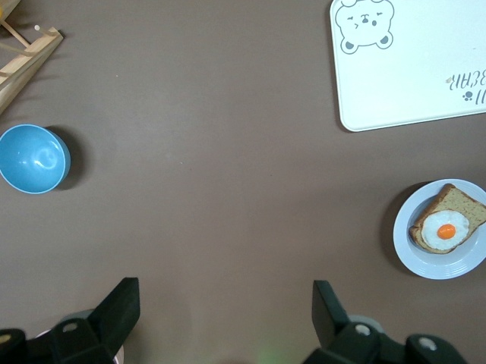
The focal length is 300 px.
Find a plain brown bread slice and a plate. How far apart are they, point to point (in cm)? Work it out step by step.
Plain brown bread slice: at (451, 199), depth ≈ 58.8 cm
Plate: at (427, 265), depth ≈ 63.0 cm
Offset in the image plane ≈ 14.6 cm
Depth offset = 63.0 - 58.8 = 4.2 cm
Distance = √(offset in the image plane² + depth offset²) = √(14.6² + 4.2²) = 15.2 cm
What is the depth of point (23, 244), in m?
0.643
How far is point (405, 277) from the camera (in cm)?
66.5
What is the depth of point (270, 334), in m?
0.683
